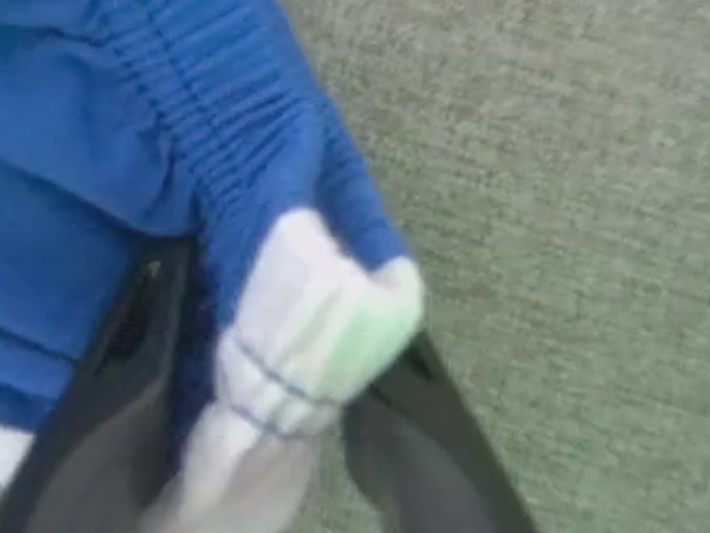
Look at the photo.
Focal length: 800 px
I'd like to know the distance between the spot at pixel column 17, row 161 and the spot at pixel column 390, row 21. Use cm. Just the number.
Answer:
4.9
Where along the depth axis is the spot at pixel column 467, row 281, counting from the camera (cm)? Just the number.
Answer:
10.8
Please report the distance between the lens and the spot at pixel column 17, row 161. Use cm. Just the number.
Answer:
8.8
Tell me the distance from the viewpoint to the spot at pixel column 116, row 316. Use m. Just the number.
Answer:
0.079
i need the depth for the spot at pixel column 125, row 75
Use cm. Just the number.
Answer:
8.8
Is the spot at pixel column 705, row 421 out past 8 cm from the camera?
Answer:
yes
